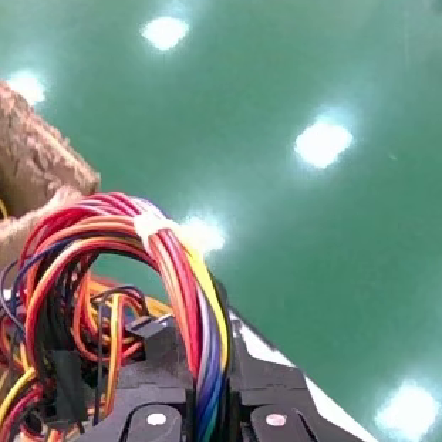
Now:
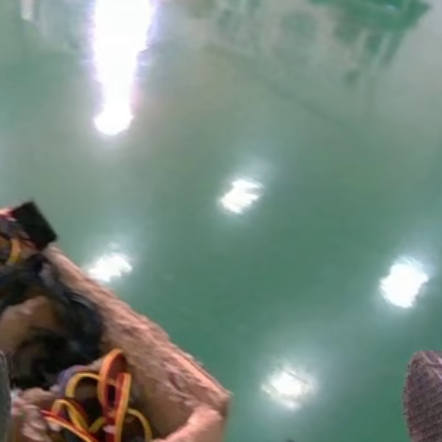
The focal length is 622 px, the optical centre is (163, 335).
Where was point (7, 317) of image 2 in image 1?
out of view
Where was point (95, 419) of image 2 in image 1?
out of view
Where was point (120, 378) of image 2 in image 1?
out of view
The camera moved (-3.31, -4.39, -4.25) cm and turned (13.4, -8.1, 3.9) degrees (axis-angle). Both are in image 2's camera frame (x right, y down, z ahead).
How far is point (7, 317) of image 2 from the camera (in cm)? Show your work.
Match in image 1: out of view, so can't triangulate
Depth by eye ≈ 47.7 cm
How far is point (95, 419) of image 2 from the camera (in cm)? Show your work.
Match in image 1: out of view, so can't triangulate
Depth by eye ≈ 43.9 cm
